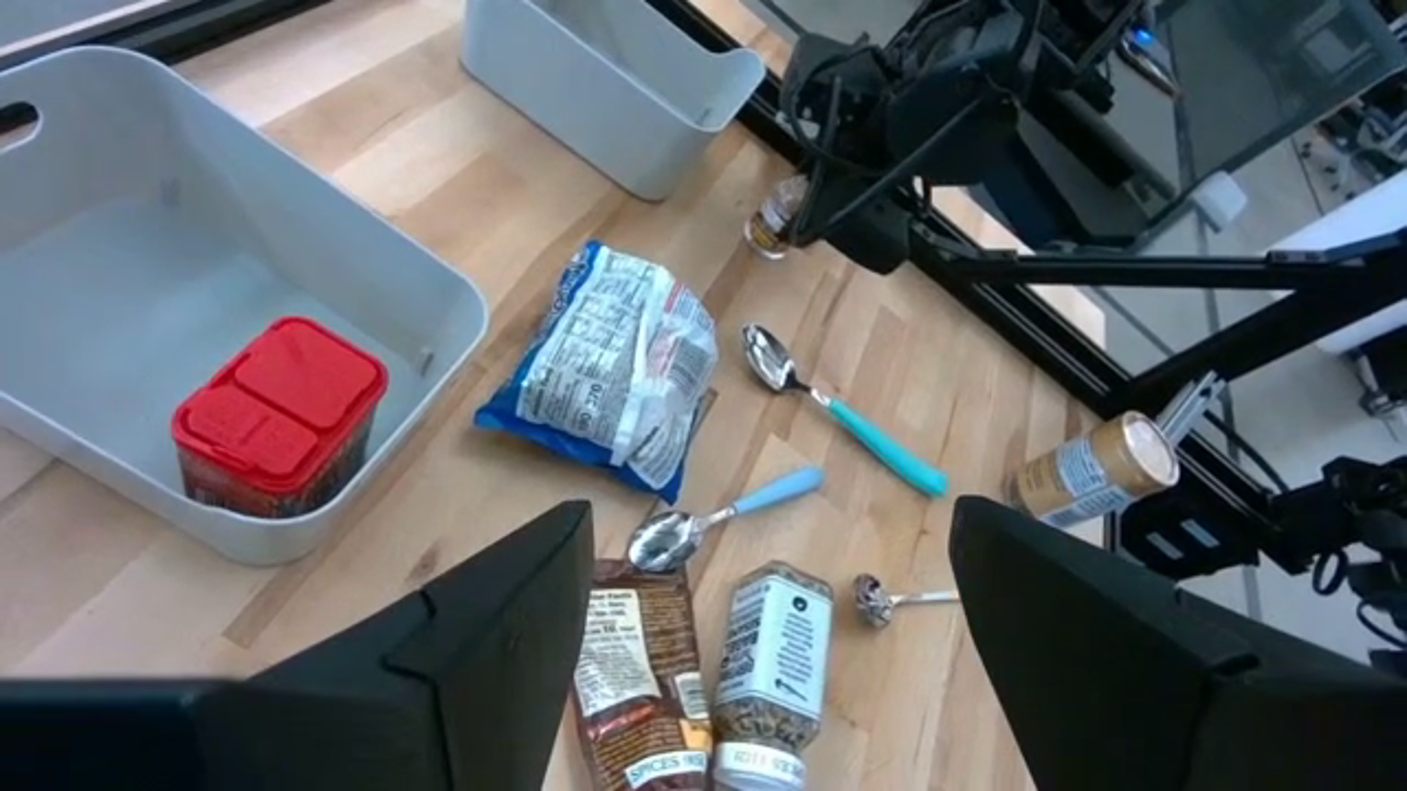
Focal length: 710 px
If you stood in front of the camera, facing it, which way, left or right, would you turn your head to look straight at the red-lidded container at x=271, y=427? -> right
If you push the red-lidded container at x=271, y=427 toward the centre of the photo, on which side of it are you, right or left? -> left
